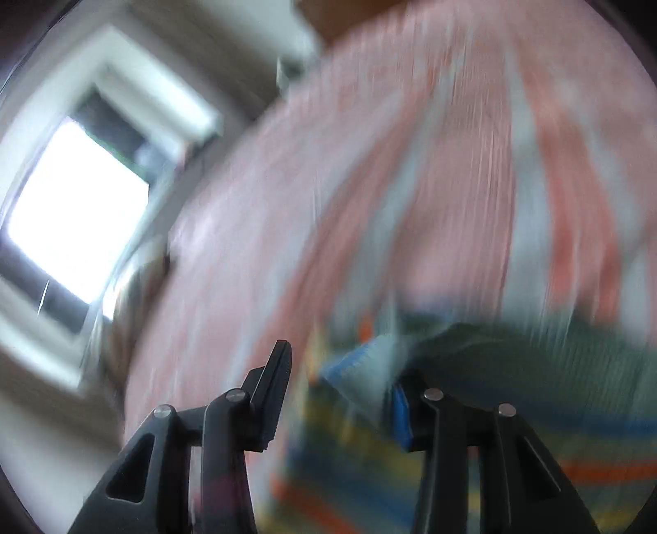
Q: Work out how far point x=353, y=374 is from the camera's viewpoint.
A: Around 111 millimeters
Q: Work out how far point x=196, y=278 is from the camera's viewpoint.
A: Around 325 millimeters
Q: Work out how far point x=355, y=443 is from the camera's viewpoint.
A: Around 107 millimeters
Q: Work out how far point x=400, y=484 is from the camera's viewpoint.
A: Around 84 millimeters
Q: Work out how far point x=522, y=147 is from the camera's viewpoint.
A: Around 137 millimeters
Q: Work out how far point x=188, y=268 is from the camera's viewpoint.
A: Around 373 millimeters
